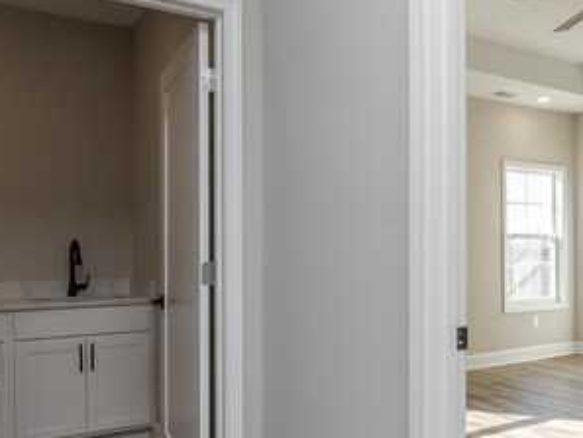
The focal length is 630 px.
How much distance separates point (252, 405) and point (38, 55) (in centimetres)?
315

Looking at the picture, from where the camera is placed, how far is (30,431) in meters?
3.67

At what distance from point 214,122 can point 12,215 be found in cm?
245

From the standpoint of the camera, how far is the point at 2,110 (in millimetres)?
4494

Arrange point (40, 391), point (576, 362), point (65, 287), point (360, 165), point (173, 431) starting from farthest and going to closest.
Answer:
point (576, 362) → point (65, 287) → point (40, 391) → point (173, 431) → point (360, 165)

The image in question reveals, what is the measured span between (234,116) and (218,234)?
1.45 ft

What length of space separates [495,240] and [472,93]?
1.47 m

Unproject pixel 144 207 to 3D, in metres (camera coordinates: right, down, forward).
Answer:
(-0.93, -0.07, 4.36)

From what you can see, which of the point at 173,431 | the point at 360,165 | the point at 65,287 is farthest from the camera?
the point at 65,287

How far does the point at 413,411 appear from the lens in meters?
1.54

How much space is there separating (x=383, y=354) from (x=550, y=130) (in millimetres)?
5642

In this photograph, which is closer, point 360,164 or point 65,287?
point 360,164

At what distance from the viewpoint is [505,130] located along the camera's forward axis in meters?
6.26

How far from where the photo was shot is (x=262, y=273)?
2.47 metres

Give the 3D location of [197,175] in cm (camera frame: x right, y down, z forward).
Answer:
(-36, -16, 261)

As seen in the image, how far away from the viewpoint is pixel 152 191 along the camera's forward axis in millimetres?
4059

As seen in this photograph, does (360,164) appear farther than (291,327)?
No

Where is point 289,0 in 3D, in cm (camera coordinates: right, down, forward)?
(1, -77, 233)

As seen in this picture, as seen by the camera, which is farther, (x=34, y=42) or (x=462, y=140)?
(x=34, y=42)

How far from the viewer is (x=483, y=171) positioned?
6110 millimetres

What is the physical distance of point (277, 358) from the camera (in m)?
2.33

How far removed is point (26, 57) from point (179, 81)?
81.0 inches

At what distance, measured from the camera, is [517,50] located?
17.8ft
